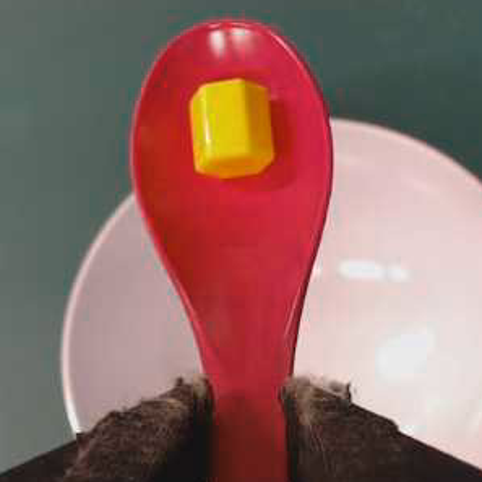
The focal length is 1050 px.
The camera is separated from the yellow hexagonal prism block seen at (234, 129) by 15 centimetres.
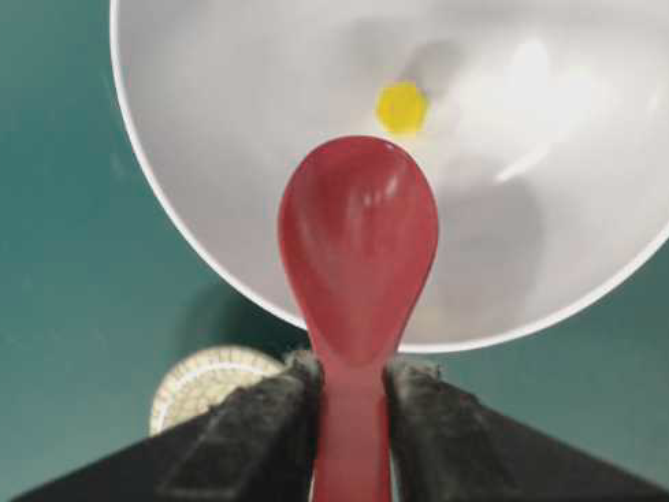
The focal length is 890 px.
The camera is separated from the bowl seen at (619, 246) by 21 centimetres.
